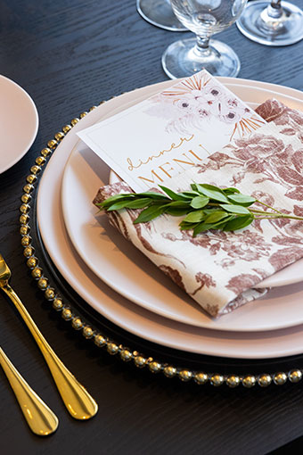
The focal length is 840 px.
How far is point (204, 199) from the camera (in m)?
0.60
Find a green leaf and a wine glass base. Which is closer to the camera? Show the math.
Green leaf: pixel (238, 223), depth: about 59.7 cm
Wine glass base: pixel (197, 62), depth: about 81.6 cm
Depths: 59.7 < 81.6
Closer to the camera: green leaf
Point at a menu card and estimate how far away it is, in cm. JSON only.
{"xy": [170, 130], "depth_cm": 67.1}
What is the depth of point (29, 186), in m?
0.68
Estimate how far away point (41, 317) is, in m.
0.61
